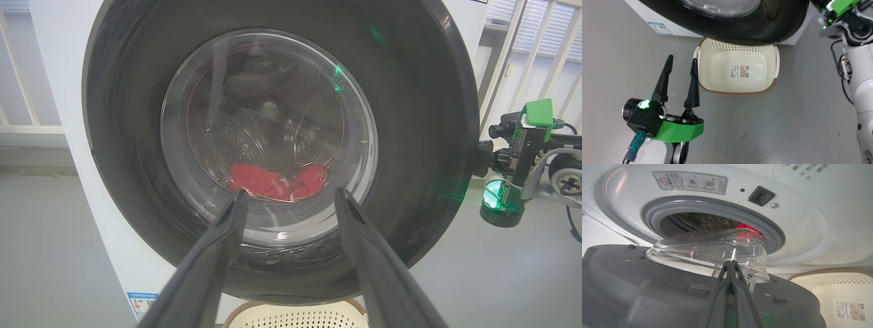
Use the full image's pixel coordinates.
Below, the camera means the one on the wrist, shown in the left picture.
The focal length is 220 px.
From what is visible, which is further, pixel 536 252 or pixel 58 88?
pixel 536 252

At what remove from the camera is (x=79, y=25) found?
26.1 cm

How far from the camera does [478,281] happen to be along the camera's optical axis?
719 mm

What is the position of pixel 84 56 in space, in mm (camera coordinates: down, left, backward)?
(-152, 262, -266)

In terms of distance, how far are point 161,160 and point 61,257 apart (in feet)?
2.485

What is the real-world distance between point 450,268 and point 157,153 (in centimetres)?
95.6

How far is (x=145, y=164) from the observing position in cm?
32.7

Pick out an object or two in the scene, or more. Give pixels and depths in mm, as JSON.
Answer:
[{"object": "white railing", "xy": [533, 60], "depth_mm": 1186}]

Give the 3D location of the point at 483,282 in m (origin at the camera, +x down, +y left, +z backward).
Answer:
(0.359, -0.645, -0.717)

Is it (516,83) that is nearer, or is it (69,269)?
(69,269)

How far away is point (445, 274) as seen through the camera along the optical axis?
29.39 inches

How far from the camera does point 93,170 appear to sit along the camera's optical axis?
0.339m

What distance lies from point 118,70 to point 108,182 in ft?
0.531

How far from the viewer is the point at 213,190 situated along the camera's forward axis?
1.336ft

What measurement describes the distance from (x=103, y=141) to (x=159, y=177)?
8.6cm

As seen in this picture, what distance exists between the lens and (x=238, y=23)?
0.262m

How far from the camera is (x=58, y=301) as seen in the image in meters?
0.569

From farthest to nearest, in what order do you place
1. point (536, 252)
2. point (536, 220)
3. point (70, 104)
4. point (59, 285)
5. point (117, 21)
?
1. point (536, 220)
2. point (536, 252)
3. point (59, 285)
4. point (70, 104)
5. point (117, 21)
